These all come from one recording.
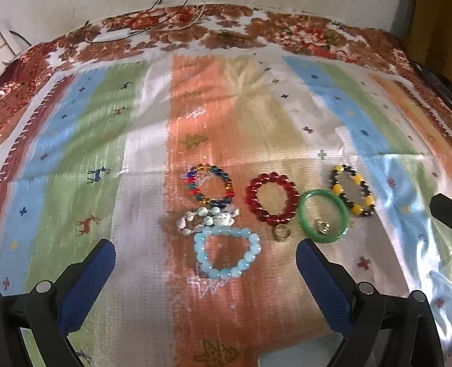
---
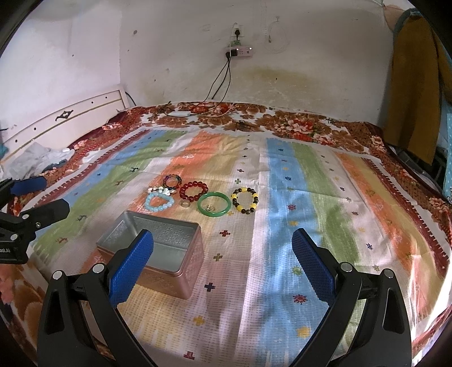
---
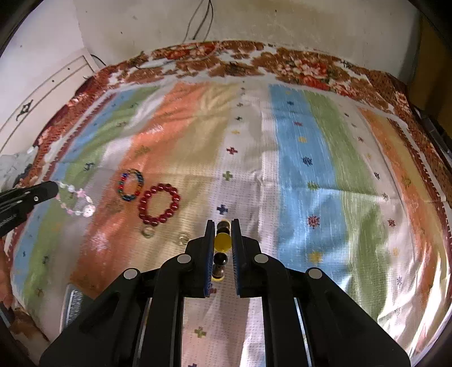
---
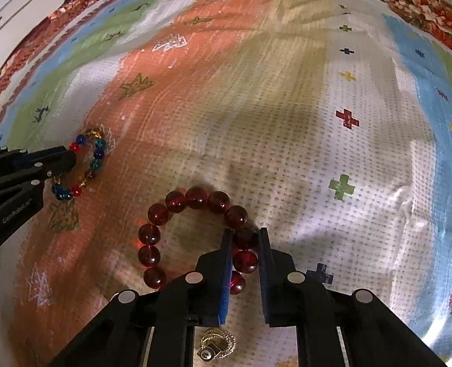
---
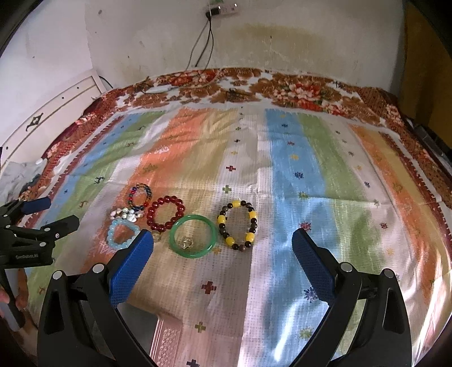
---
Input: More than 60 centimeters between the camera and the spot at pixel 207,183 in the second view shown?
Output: no
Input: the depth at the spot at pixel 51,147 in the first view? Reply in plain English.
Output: The z-distance from the camera to the spot at pixel 51,147 in the first view is 30.4 centimeters.
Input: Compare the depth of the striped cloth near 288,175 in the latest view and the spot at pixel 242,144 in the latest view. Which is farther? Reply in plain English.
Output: Of the striped cloth near 288,175 in the latest view and the spot at pixel 242,144 in the latest view, the more distant from the viewpoint is the spot at pixel 242,144 in the latest view.
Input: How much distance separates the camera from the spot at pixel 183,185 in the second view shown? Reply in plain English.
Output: Measured from the camera, the spot at pixel 183,185 in the second view shown is 45.2 centimeters away.
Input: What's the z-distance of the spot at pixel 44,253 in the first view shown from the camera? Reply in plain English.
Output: The camera sees the spot at pixel 44,253 in the first view shown at a depth of 19.8 centimeters.
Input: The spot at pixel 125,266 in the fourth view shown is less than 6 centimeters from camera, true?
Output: no
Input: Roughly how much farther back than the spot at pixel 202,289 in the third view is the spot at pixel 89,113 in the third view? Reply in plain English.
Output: The depth offset of the spot at pixel 89,113 in the third view relative to the spot at pixel 202,289 in the third view is 43.5 centimeters.
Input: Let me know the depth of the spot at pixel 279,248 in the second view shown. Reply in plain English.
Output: Seen from the camera, the spot at pixel 279,248 in the second view shown lies at a depth of 28.6 centimeters.
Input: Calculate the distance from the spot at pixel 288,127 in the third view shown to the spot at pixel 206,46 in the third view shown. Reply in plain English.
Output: distance from the spot at pixel 288,127 in the third view shown to the spot at pixel 206,46 in the third view shown is roughly 70.4 centimeters
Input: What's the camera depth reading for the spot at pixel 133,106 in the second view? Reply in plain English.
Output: From where the picture was taken, the spot at pixel 133,106 in the second view is about 121.8 centimeters away.
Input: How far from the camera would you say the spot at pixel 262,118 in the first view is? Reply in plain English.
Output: The spot at pixel 262,118 in the first view sits 37.2 centimeters from the camera.
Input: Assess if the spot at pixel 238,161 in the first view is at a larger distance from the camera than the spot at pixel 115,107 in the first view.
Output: no
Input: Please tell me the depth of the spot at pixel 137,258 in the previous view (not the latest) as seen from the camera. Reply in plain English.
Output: Looking through the camera, the spot at pixel 137,258 in the previous view (not the latest) is about 11.8 centimeters away.
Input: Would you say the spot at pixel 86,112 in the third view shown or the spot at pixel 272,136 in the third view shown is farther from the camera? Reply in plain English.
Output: Of the spot at pixel 86,112 in the third view shown and the spot at pixel 272,136 in the third view shown, the one with the larger depth is the spot at pixel 86,112 in the third view shown.
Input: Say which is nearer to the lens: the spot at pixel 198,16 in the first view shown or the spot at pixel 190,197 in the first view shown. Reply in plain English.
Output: Of the spot at pixel 198,16 in the first view shown and the spot at pixel 190,197 in the first view shown, the shallower in depth is the spot at pixel 190,197 in the first view shown.
